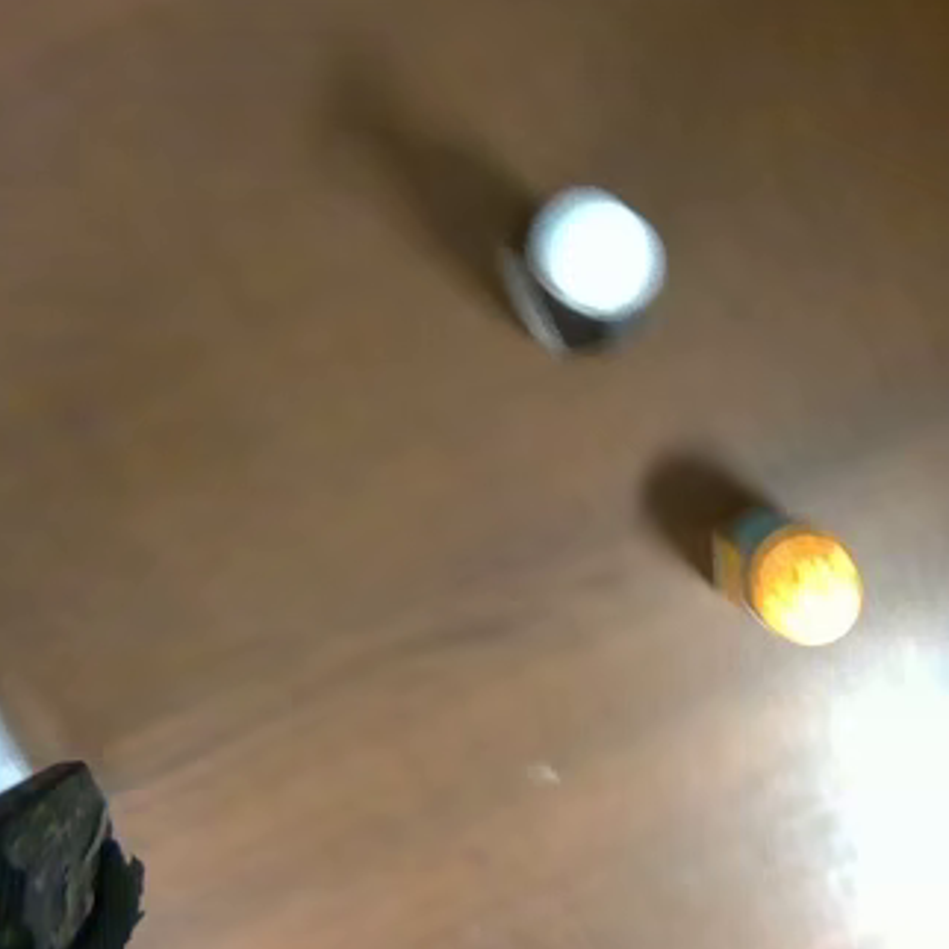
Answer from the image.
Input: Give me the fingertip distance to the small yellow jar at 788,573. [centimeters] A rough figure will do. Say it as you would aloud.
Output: twenty-five centimetres
